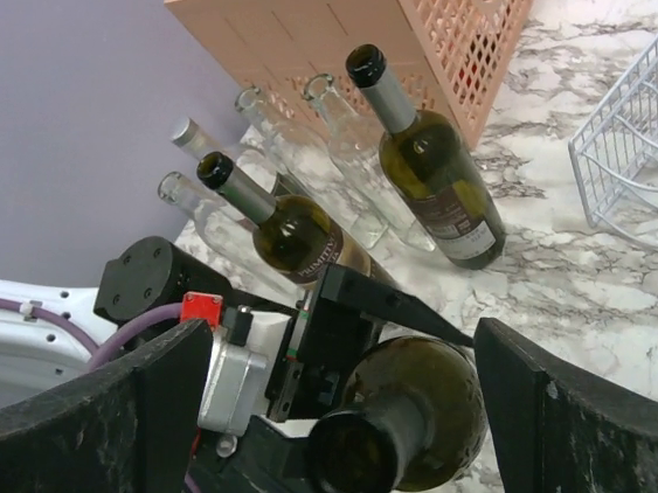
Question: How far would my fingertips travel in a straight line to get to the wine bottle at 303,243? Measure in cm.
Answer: 31.1

